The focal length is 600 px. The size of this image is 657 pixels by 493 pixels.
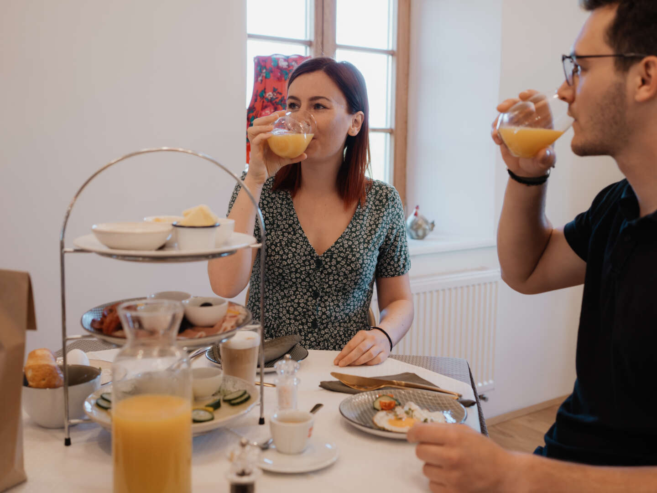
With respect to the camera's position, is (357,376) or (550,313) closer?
(357,376)

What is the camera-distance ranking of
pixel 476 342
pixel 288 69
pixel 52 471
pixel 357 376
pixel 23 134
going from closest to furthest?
pixel 52 471
pixel 357 376
pixel 23 134
pixel 288 69
pixel 476 342

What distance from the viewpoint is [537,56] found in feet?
10.6

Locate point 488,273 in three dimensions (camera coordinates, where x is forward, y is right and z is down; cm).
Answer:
(314, 84, 14)

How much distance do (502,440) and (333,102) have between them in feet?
6.98

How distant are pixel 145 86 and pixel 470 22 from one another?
1814 millimetres

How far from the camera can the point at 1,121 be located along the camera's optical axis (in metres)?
2.00

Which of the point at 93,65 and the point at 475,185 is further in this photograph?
the point at 475,185

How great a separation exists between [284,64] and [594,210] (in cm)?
163

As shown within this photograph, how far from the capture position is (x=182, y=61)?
232cm

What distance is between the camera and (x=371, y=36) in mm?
3314

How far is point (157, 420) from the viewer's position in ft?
2.52

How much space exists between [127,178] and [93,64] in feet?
1.38

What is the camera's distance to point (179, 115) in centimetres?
233

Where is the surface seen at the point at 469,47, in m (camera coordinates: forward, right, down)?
(3.20, 0.76, -1.07)

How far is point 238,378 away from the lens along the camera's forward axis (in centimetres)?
112

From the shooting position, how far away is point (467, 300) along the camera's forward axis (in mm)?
3090

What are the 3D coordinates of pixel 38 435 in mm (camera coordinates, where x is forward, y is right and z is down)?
(1007, -490, 320)

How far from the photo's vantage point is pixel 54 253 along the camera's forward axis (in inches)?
84.0

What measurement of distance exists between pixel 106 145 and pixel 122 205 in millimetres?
227

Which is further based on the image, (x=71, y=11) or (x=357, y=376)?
(x=71, y=11)

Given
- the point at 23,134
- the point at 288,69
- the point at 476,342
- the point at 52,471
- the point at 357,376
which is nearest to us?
the point at 52,471

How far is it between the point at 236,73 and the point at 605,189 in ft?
5.27
